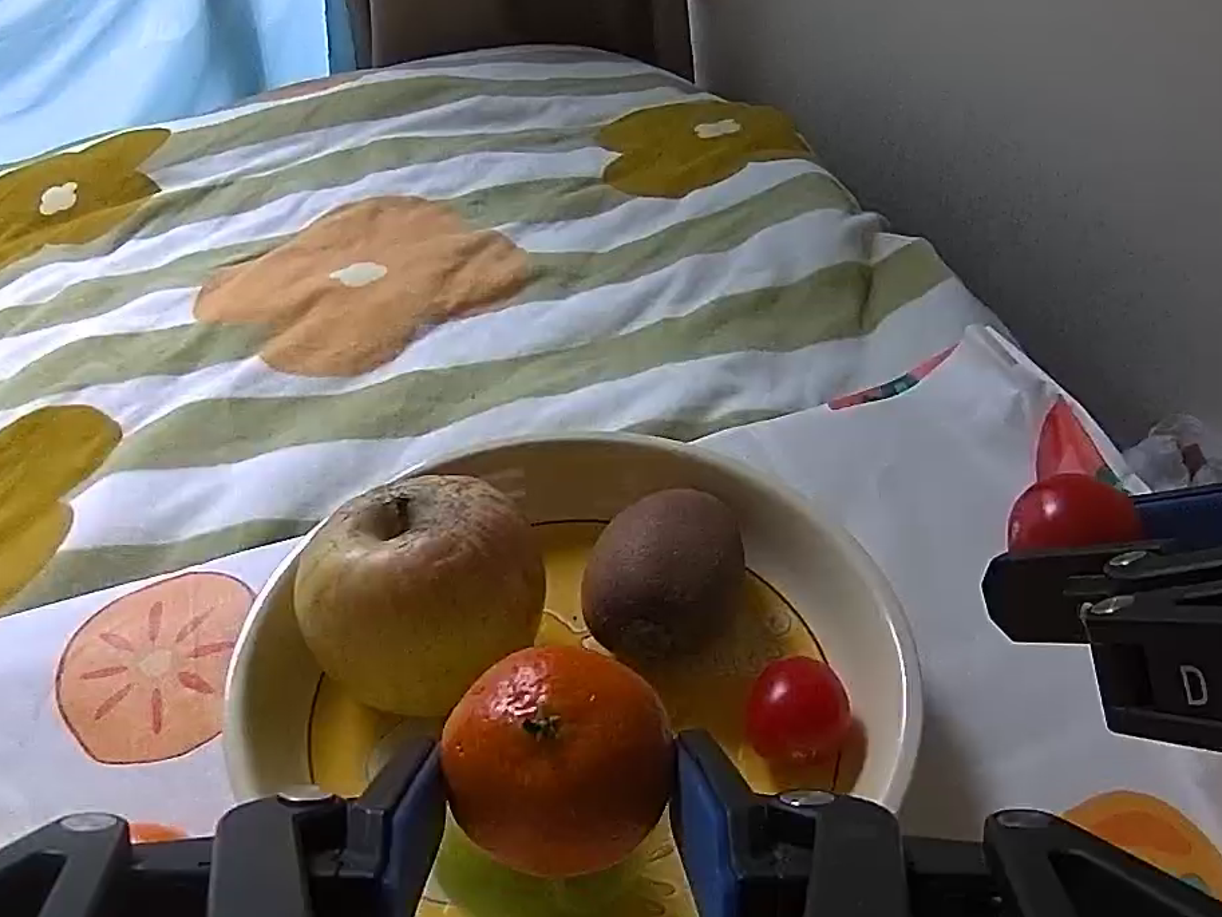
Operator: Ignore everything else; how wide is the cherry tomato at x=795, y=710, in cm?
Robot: Probably around 3.0 cm.
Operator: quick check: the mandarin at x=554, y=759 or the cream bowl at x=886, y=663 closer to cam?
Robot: The mandarin is the nearer one.
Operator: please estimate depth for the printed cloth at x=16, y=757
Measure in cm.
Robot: The depth is 29.8 cm.
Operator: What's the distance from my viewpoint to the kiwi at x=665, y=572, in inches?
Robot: It's roughly 11.5 in from the lens.
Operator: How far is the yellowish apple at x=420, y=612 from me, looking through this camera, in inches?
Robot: Somewhere near 10.3 in.
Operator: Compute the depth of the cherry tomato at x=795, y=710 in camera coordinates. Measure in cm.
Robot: About 26.8 cm from the camera.
